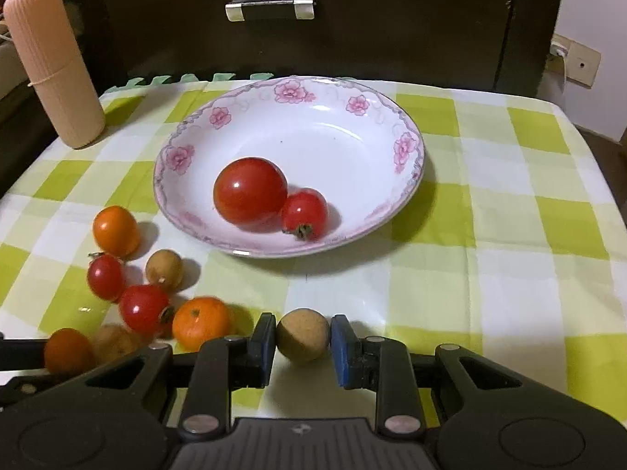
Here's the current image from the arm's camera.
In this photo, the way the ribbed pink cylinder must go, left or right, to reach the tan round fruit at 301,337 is right.
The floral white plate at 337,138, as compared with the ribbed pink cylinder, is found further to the right in the image.
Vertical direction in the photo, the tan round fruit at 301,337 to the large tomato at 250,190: up.
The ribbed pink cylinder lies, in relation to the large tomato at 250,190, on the left side of it in the image.
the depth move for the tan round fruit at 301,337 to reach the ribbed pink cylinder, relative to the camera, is farther
